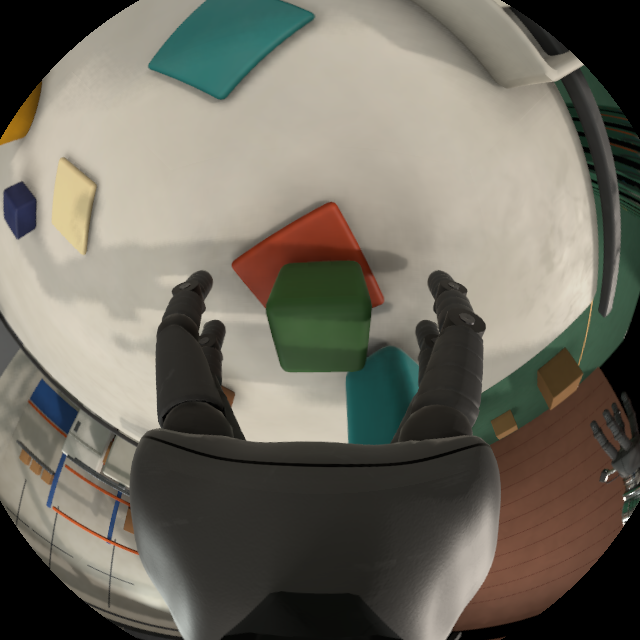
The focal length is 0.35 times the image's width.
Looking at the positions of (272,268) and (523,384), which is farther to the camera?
(523,384)

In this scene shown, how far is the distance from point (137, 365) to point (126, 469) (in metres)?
3.468

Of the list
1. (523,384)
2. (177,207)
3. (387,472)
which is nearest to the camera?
(387,472)

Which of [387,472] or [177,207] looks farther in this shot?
[177,207]

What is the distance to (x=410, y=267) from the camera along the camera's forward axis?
14.1cm

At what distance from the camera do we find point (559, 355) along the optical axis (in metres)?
1.412

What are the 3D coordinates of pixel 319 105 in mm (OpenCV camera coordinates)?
(0, -116, 80)

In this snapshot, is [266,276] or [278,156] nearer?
[278,156]

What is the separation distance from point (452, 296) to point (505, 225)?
0.097 m

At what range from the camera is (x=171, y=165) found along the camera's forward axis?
9.6cm

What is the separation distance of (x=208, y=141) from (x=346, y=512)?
16.5cm

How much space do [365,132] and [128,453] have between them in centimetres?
382.2

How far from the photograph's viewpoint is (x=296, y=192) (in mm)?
114

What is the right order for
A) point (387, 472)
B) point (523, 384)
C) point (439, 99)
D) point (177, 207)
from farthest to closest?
point (523, 384), point (177, 207), point (439, 99), point (387, 472)

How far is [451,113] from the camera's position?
73mm

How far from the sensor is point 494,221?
0.112 m

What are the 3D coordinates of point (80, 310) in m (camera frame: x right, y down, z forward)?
(-0.327, -0.013, 0.174)

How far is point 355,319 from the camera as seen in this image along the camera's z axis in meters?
0.098

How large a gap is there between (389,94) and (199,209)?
0.136 meters

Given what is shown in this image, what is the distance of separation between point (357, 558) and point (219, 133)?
0.169m

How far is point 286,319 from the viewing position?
0.324ft

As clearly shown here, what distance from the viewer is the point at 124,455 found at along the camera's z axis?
180.9 centimetres

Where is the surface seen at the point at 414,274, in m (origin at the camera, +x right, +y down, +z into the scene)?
(0.067, -0.032, 0.145)
